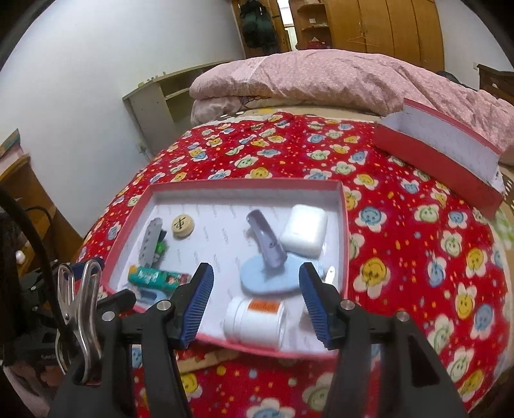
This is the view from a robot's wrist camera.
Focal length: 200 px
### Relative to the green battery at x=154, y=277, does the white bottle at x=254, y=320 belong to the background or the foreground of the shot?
The foreground

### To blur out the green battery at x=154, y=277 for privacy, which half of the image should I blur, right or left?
Left

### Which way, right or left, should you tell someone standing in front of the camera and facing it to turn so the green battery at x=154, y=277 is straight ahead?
Right

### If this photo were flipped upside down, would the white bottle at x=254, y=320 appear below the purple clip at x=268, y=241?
No

